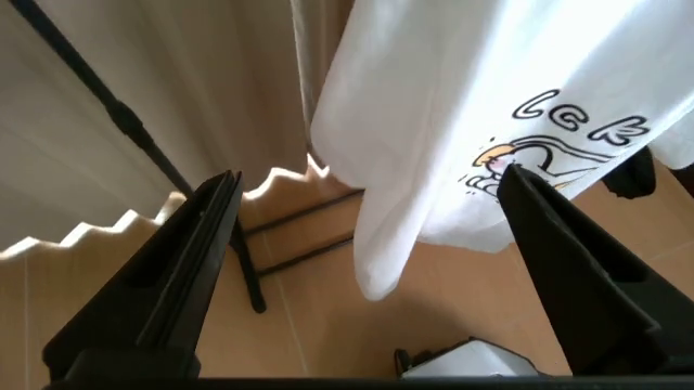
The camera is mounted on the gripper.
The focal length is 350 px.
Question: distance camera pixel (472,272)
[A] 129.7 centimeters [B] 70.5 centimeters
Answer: [A] 129.7 centimeters

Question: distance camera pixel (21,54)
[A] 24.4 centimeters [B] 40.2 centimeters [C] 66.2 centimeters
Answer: [C] 66.2 centimeters

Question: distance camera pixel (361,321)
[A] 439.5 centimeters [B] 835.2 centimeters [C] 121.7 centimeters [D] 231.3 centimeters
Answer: [C] 121.7 centimeters

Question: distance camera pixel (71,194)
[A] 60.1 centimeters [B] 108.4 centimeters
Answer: [B] 108.4 centimeters

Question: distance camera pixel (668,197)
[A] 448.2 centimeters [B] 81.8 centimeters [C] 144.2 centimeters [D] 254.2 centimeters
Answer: [C] 144.2 centimeters

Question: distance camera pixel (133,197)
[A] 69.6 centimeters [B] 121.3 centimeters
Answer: [B] 121.3 centimeters

